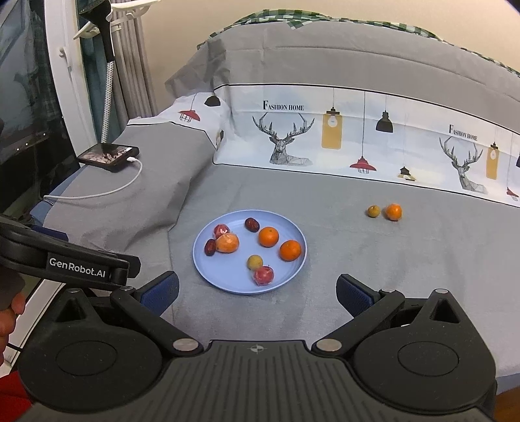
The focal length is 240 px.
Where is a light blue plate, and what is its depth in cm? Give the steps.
Pixel: (226, 271)
Edges: (192, 252), (306, 252)
Apparent size = 306 - 192 = 114 px
True size ≈ 19.7 cm
Distance = focal length × true size / apparent size = 240 × 19.7 / 114 = 41.5 cm
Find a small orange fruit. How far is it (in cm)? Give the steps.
Pixel: (228, 242)
Edges: (215, 242), (239, 242)
Apparent size = 239 - 215 = 24 px
True size ≈ 4.1 cm
Distance = focal length × true size / apparent size = 240 × 4.1 / 24 = 41.0 cm
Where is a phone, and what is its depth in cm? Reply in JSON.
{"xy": [110, 157], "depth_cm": 40.7}
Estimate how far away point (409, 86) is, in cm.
55.3
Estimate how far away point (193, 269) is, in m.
0.41
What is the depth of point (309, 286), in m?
0.37
